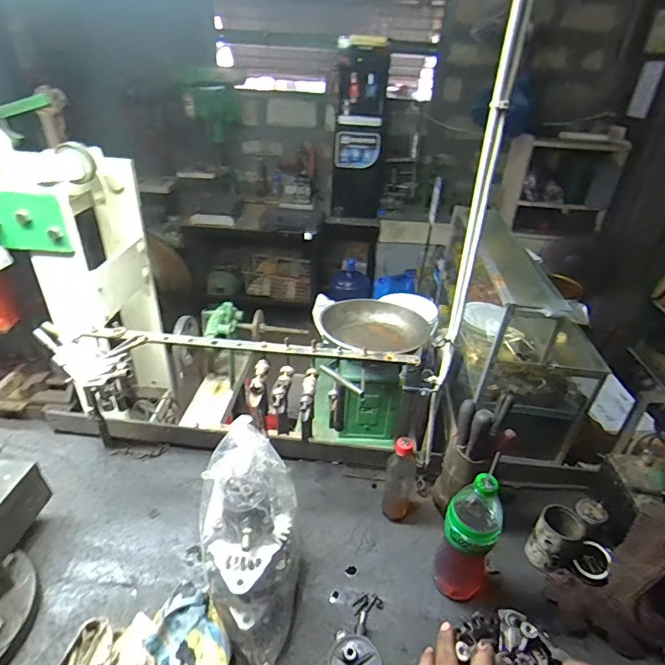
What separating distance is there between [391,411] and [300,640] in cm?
49.9

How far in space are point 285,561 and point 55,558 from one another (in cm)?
43.7

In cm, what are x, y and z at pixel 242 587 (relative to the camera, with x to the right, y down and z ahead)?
(-12.2, 34.7, 59.4)

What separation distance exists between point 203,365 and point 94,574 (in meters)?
0.65

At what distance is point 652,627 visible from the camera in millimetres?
678

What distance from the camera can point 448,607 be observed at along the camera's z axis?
0.72 meters

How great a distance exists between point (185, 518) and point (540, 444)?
773 mm

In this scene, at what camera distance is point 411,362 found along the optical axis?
761mm

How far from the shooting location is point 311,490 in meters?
0.91

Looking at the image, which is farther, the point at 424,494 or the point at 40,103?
the point at 40,103

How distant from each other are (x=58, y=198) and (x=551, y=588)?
1.14 m

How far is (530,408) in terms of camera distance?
0.91 meters

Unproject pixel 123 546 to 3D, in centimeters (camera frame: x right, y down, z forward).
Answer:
(-38.0, 39.0, 79.6)

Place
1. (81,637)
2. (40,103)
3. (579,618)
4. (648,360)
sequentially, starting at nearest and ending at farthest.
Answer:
(81,637), (579,618), (40,103), (648,360)

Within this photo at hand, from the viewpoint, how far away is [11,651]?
2.091ft

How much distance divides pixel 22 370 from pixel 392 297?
1.15m

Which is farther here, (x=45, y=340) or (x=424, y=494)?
(x=424, y=494)

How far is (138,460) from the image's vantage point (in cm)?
96.3

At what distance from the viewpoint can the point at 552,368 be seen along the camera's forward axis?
851 millimetres

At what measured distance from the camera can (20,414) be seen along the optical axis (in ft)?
4.14

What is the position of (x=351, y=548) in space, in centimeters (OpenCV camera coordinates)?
(3.6, 39.8, 80.8)

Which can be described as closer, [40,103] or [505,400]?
[505,400]

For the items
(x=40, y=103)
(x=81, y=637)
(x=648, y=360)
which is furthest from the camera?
(x=648, y=360)
